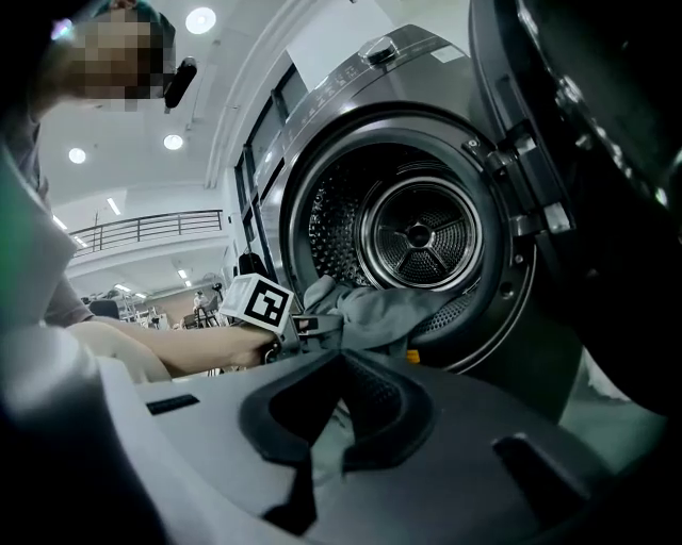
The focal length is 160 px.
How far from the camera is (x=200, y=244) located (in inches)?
148.92

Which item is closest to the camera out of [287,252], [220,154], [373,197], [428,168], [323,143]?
[323,143]

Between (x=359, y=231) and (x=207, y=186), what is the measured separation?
21.679 ft

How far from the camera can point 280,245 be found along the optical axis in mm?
399

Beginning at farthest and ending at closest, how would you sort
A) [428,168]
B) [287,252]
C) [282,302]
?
1. [428,168]
2. [287,252]
3. [282,302]

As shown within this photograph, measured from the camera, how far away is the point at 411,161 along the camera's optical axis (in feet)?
1.72

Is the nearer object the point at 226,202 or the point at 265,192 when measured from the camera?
the point at 265,192

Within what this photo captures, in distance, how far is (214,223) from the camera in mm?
4180

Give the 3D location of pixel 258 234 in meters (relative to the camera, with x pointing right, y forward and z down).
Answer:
(-1.816, 3.274, -0.780)

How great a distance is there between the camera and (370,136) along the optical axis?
0.21 m

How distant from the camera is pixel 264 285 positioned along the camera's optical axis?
208 mm

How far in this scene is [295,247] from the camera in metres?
0.38

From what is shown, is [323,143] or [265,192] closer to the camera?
[323,143]

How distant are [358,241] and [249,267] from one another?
2915 mm

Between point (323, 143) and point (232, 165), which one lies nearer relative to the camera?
point (323, 143)

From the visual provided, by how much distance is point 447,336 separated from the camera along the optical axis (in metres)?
0.19

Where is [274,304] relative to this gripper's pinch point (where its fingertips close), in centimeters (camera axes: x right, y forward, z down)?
(-8.5, 10.4, -0.5)

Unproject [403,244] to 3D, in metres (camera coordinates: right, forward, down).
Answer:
(0.272, 0.670, -0.113)

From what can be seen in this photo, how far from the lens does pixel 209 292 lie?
131.87 inches

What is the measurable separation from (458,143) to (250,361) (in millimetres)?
396

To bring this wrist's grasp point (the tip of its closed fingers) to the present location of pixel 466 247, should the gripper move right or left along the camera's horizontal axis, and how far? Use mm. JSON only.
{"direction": "right", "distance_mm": 473}

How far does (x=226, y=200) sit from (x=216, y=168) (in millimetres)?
1363

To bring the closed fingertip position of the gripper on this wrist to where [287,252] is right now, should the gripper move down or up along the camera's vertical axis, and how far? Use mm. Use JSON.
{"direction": "up", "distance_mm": 98}

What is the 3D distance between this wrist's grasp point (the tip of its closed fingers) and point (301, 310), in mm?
316

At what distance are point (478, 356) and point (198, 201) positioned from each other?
654.3 cm

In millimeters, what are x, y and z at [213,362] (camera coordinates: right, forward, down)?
(-165, 159, 120)

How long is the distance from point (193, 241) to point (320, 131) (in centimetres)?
548.3
